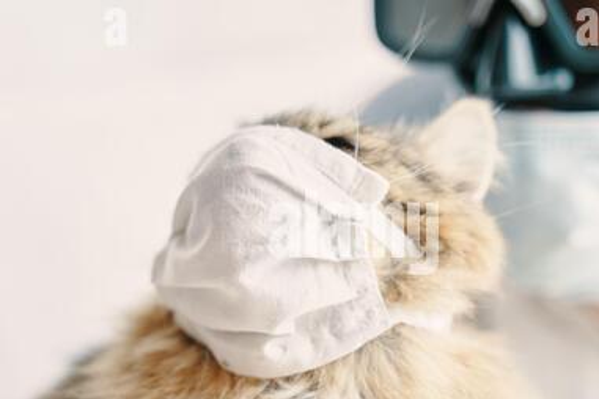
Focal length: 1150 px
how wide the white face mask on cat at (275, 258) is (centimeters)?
About 8.3 cm
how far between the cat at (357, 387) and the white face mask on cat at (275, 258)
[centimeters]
About 5.9 cm
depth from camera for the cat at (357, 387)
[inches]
About 16.0 in
